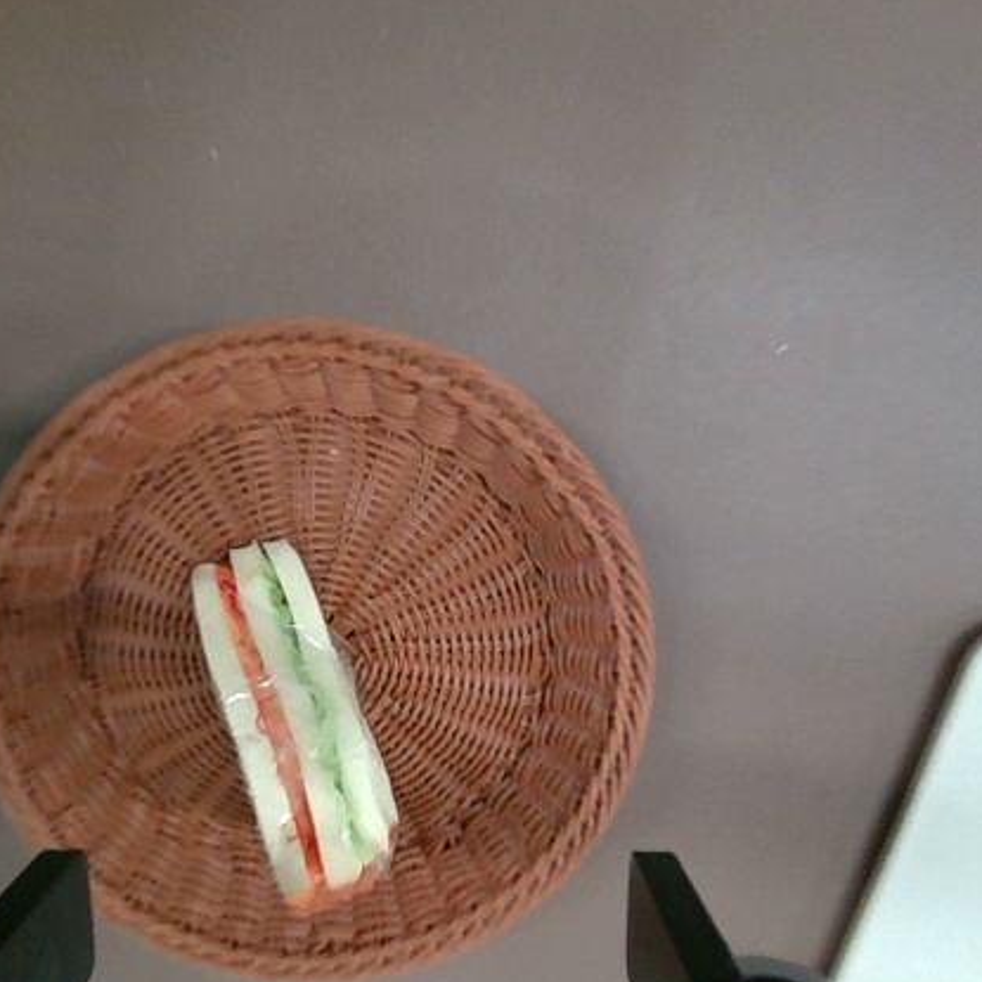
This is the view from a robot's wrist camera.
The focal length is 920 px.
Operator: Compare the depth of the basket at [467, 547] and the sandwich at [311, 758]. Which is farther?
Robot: the basket
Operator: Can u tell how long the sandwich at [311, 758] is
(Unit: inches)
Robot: about 6.0 in
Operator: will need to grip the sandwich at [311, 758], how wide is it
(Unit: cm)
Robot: about 5.0 cm
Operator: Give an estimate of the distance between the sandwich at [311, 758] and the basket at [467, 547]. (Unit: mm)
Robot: about 122 mm
